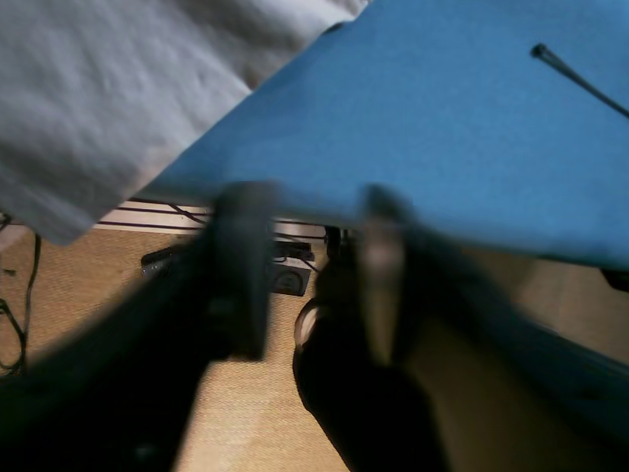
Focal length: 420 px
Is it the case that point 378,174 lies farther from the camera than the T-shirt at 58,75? yes
